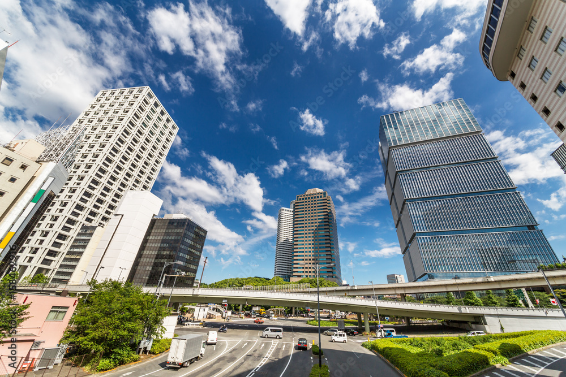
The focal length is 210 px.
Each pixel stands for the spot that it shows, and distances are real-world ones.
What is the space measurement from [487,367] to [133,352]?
3511cm

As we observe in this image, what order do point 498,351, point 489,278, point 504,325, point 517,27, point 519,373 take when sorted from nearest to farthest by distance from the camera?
point 519,373
point 498,351
point 517,27
point 504,325
point 489,278

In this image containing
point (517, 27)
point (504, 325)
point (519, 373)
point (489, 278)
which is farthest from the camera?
point (489, 278)

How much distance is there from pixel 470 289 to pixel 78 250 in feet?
419

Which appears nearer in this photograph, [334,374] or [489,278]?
[334,374]

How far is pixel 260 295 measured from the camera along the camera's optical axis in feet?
174

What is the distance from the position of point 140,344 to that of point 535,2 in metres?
65.5

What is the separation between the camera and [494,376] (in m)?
17.4

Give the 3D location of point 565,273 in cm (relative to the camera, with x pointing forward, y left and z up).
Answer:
(4962, -6586, -1982)

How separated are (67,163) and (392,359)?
2026 inches

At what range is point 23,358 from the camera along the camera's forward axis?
19.4 m

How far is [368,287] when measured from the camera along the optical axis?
63.2m

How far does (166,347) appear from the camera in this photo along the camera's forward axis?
29688 millimetres

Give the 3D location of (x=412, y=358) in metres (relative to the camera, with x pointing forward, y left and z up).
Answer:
(21.28, -13.00, -17.00)

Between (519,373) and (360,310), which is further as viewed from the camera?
(360,310)

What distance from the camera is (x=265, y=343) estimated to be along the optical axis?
35.8m

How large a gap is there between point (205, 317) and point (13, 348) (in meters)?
70.1

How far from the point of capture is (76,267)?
248 ft

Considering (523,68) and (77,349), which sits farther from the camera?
(523,68)

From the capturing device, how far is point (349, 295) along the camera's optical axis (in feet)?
225

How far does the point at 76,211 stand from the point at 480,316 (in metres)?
127

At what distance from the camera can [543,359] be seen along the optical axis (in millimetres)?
21812

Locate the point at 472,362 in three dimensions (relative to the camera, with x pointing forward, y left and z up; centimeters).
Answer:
(1855, -1657, -1516)
